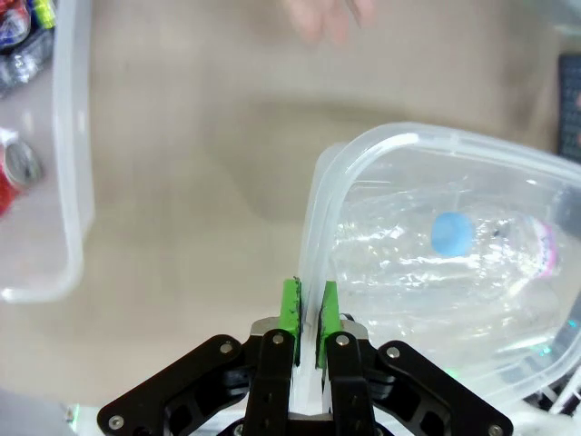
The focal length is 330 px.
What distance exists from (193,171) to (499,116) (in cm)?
36.4

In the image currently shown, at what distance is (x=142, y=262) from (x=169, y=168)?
10.2 centimetres

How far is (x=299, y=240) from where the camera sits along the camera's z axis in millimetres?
339

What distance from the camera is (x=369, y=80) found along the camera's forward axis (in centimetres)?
29.5

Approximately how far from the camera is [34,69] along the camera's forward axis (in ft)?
0.707

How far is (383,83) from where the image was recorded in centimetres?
29.9

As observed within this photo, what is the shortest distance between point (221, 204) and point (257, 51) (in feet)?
0.484

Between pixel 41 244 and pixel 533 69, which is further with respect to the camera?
pixel 533 69

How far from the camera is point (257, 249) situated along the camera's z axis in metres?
0.334

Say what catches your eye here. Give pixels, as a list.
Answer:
- blue cap (452, 232)

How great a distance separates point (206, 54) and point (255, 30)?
0.049 meters

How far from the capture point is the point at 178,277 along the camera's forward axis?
1.068ft

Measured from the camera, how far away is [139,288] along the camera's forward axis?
1.054 ft

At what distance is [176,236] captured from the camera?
311 millimetres

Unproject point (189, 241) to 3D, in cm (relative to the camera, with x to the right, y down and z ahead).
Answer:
(-10.0, 1.8, 31.5)

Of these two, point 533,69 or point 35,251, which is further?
point 533,69

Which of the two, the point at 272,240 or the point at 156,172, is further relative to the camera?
the point at 272,240

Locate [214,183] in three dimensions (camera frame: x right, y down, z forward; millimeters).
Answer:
(-71, -36, 301)
